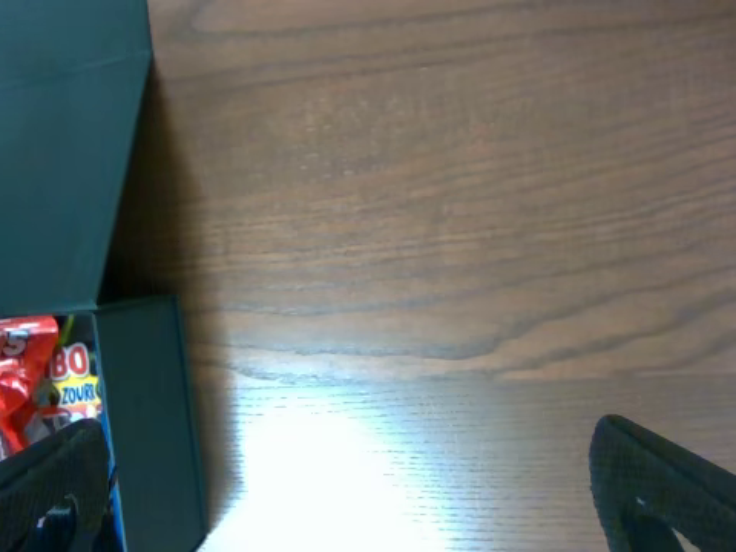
Q1. What's the depth of the point at x=588, y=275 in this frame?
[A] 290 millimetres
[B] 996 millimetres
[C] 660 millimetres
[D] 438 millimetres
A1. [A]

Q2. I'd like the distance from the camera to the point at x=192, y=89.
[A] 328 millimetres
[B] 595 millimetres
[C] 1079 millimetres
[D] 1956 millimetres
A2. [A]

Q3. Please compare the point at x=641, y=39 and the point at x=384, y=528 and say which is nearer to the camera.
[A] the point at x=641, y=39
[B] the point at x=384, y=528
A3. [A]

Q4. Measure how much further back the point at x=657, y=384 is relative to the point at x=62, y=512.
[A] 370 millimetres
[B] 205 millimetres
A4. [B]

Q5. For this image, is the table at pixel x=471, y=200 less than 700 millimetres away from the camera?
[A] No
[B] Yes
A5. [B]

